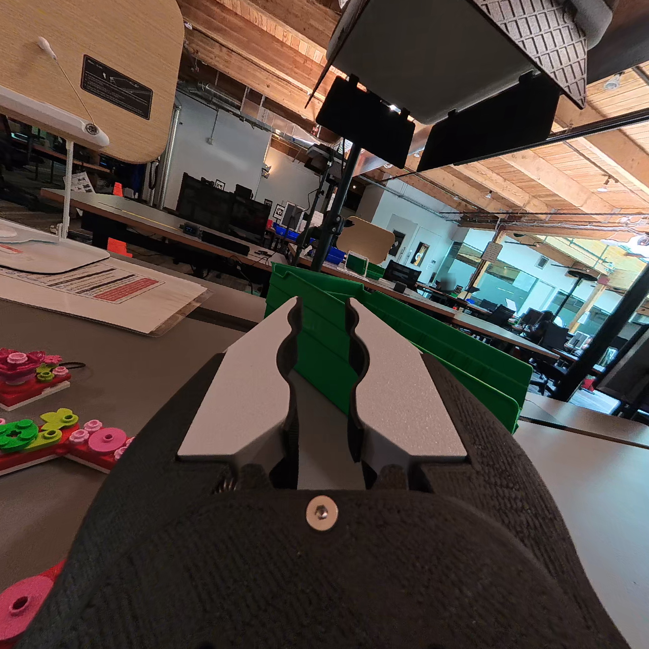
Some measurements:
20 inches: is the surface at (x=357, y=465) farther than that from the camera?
no

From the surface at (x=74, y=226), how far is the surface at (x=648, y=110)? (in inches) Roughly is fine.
234

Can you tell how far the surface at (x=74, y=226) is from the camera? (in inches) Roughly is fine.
122

